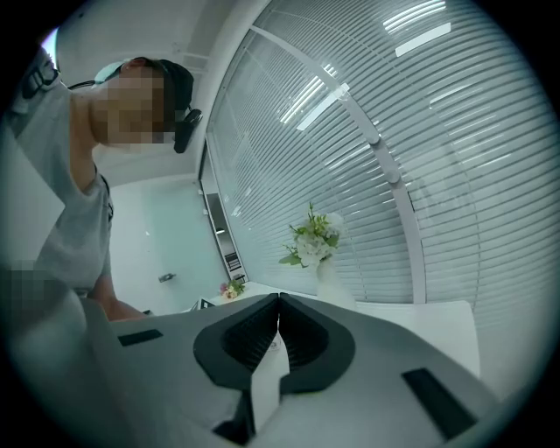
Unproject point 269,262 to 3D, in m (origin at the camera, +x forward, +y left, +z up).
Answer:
(0.749, 0.068, -0.223)

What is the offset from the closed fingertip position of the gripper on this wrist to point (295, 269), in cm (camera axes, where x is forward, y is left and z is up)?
(48.9, -7.5, -15.9)

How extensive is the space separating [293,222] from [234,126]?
78.0 cm

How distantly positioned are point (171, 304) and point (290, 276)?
1739 mm

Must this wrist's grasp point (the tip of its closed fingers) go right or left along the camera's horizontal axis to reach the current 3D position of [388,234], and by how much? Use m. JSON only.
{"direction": "right", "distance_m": 0.286}

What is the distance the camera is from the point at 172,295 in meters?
1.280

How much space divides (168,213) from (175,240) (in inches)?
15.91

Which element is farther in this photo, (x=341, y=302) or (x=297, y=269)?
(x=297, y=269)

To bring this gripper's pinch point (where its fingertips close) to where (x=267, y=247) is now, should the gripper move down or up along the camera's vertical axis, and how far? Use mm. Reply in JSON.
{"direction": "down", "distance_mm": 79}

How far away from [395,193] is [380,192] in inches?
1.65

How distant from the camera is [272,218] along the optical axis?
0.641 meters

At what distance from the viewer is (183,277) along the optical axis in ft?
4.667

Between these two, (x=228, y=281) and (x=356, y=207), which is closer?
(x=356, y=207)

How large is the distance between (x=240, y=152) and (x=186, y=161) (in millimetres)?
1913

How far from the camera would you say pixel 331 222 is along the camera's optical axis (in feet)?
0.684

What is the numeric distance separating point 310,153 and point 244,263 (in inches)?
36.25

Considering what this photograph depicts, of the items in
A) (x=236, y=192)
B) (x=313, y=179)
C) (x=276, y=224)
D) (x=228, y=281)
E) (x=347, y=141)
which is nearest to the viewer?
(x=347, y=141)

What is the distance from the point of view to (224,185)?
1025 millimetres

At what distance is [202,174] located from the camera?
1793 millimetres

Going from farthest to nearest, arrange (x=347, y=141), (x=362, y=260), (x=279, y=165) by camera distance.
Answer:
1. (x=279, y=165)
2. (x=362, y=260)
3. (x=347, y=141)

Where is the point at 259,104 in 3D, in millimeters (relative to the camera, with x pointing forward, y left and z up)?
(527, 107, 600)

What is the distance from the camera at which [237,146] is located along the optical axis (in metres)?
0.758

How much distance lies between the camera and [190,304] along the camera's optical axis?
1.369 meters

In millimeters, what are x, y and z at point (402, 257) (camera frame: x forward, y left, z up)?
(266, -315, -88)

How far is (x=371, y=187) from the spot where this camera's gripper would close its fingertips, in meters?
0.342

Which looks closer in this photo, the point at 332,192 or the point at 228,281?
the point at 332,192

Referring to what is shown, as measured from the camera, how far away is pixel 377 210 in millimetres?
299
